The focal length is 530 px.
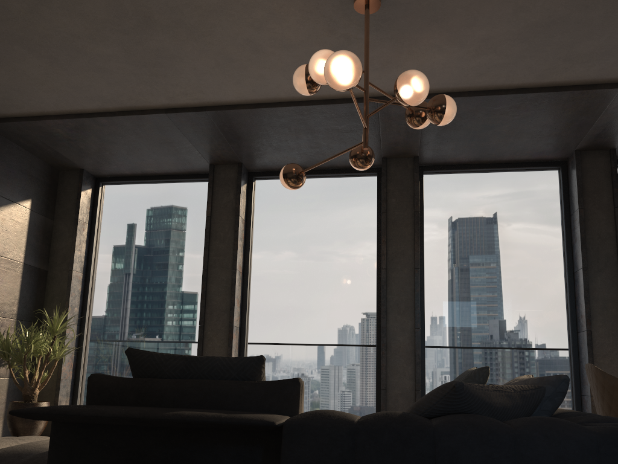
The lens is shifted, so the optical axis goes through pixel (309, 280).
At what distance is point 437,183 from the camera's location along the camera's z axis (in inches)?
228

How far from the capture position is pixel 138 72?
4.27 m

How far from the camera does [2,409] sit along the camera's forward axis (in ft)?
17.7

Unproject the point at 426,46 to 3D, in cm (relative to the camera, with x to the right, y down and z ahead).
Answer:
(85, -168, 383)

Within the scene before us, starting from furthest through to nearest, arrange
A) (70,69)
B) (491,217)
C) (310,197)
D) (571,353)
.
(310,197), (491,217), (571,353), (70,69)

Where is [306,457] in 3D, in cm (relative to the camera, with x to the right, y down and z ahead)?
(-1, 49, 147)

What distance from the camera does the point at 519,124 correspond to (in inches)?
191

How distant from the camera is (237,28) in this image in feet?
12.1

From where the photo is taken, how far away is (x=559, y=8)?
11.2ft

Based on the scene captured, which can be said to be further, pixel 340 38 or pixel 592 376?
pixel 340 38

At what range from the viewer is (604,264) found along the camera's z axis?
201 inches

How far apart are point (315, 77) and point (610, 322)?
12.4 feet

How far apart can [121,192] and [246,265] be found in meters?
1.86

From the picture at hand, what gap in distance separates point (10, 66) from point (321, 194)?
10.4ft

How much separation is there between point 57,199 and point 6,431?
2.62m

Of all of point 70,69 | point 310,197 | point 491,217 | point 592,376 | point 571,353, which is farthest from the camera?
point 310,197

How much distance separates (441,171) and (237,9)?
3042mm

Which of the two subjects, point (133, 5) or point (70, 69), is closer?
point (133, 5)

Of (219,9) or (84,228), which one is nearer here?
(219,9)

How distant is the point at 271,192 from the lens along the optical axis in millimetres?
6097

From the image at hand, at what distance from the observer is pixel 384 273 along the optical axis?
17.8 feet

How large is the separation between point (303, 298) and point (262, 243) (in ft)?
2.63

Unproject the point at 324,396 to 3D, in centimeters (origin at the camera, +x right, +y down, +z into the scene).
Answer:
(17, 120, 558)
